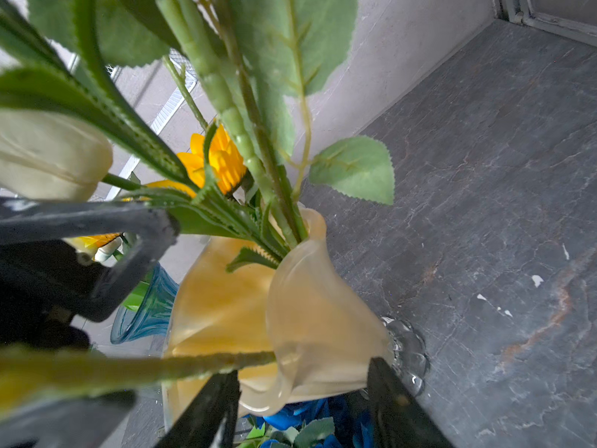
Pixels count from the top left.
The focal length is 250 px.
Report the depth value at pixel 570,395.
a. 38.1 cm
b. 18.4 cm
b
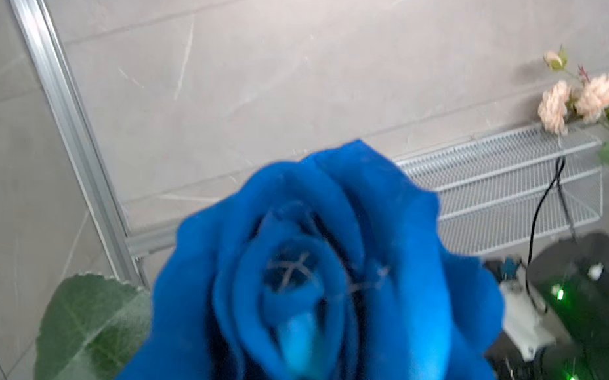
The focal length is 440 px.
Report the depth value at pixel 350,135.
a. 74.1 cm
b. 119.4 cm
a
